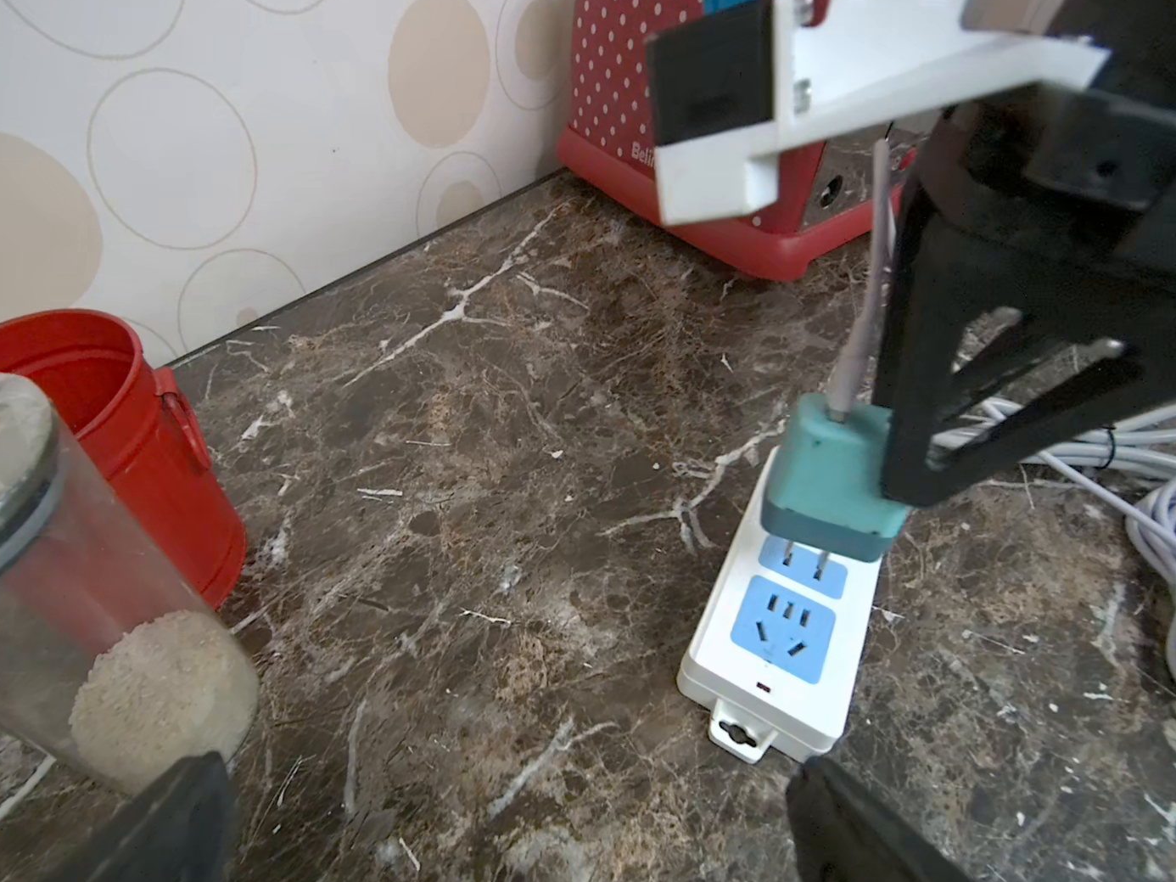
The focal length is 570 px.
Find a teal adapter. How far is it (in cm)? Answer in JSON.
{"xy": [826, 507], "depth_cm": 19.7}
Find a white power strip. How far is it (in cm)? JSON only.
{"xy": [775, 655], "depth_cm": 22.4}
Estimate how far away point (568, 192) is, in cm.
53.5
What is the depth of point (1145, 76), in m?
0.11
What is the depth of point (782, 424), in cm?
34.2
